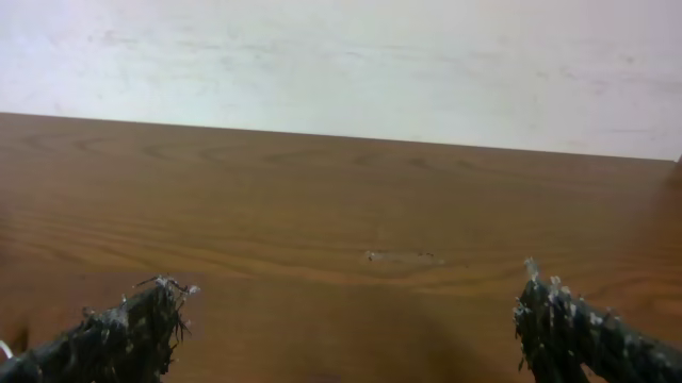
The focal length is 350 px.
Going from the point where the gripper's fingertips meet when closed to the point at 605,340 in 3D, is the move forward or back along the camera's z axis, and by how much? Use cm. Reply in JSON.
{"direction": "back", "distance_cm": 3.0}

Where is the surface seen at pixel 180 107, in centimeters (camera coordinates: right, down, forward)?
(-27.9, -14.5, 61.1)

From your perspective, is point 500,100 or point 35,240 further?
point 500,100

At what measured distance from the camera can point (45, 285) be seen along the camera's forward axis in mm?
305

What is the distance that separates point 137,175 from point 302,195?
231mm

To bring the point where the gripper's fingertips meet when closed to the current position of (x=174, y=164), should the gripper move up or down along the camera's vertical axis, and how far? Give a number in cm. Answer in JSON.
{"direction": "up", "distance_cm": 7.2}

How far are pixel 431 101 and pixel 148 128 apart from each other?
495mm

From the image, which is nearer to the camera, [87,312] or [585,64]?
[87,312]

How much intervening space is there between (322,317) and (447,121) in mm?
425

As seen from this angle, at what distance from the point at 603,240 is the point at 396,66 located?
1.212 ft

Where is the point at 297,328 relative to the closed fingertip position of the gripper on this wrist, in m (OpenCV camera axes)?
(-0.032, 0.078, 0.187)

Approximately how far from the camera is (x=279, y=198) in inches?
17.40

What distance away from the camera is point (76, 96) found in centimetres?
61.4

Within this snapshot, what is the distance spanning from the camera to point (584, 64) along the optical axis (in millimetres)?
532

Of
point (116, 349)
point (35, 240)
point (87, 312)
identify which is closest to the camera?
point (116, 349)

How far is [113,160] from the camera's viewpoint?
507 mm

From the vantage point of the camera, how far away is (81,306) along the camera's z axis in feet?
0.946

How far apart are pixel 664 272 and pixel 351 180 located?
36.2 centimetres

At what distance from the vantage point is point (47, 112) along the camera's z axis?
63.4 centimetres

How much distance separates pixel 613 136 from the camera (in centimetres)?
58.4

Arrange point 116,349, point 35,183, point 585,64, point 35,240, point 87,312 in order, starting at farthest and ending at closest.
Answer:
point 585,64
point 35,183
point 35,240
point 87,312
point 116,349

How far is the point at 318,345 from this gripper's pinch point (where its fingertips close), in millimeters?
196

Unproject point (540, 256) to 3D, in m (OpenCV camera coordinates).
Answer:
(0.219, 0.073, 0.370)

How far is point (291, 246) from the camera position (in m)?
0.367

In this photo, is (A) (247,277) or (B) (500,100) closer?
(A) (247,277)

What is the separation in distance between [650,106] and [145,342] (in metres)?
0.748

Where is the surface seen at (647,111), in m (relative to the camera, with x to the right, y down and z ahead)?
(0.505, -0.128, 0.559)
